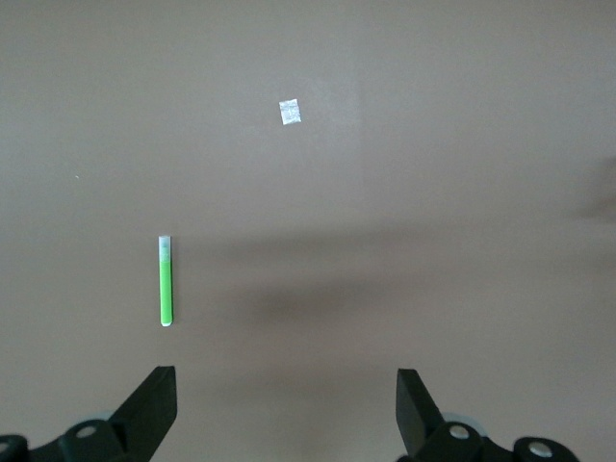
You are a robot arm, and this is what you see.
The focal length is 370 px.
What's the along-axis gap between the gripper tips and the green pen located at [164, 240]?
(a) 359 mm
(b) 1569 mm
(c) 750 mm
(d) 172 mm
(a) 359 mm
What left-right and up-down translation of the end effector aligns it with the green pen, leaving depth alone?
(a) right 196 mm; down 24 mm
(b) left 196 mm; down 24 mm
(c) right 196 mm; up 24 mm
(d) left 196 mm; up 24 mm
(d) left 196 mm; up 24 mm
